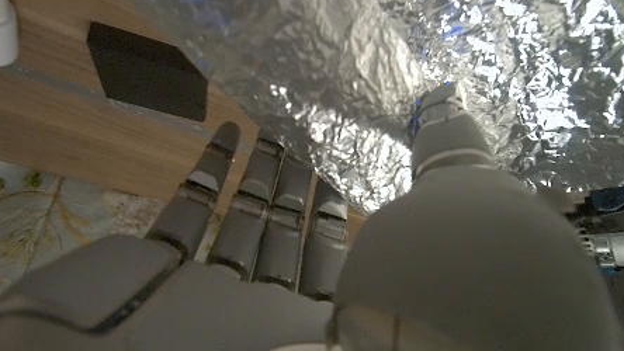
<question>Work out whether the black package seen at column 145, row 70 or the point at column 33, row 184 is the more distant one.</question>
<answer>the point at column 33, row 184</answer>
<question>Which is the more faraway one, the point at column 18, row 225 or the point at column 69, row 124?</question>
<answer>the point at column 18, row 225</answer>
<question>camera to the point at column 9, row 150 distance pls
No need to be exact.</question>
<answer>~44 cm</answer>
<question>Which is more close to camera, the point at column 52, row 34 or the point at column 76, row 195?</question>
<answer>the point at column 52, row 34</answer>
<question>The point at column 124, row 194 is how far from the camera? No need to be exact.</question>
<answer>~54 cm</answer>
